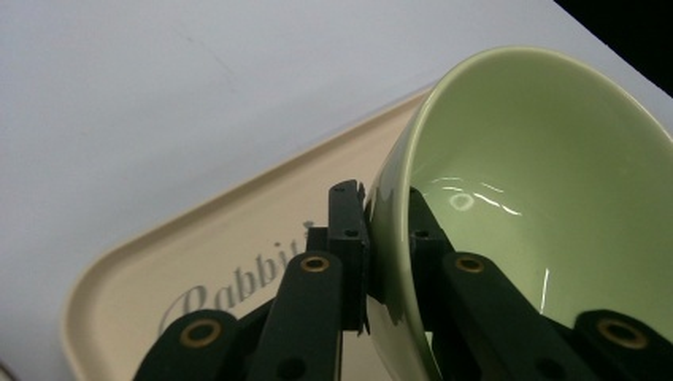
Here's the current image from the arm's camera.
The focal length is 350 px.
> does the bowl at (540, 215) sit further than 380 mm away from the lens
no
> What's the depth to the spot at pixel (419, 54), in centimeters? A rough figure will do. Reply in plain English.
The spot at pixel (419, 54) appears at a camera distance of 32 cm.
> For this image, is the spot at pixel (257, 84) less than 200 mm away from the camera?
no
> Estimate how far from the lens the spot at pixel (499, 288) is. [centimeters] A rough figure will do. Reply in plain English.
Along the camera's viewing axis, the spot at pixel (499, 288) is 6 cm out.
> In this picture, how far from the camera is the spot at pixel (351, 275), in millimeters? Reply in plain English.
From where the picture was taken, the spot at pixel (351, 275) is about 77 mm away.
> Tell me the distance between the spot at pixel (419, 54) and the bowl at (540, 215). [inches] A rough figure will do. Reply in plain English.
The distance from the spot at pixel (419, 54) to the bowl at (540, 215) is 8 in.
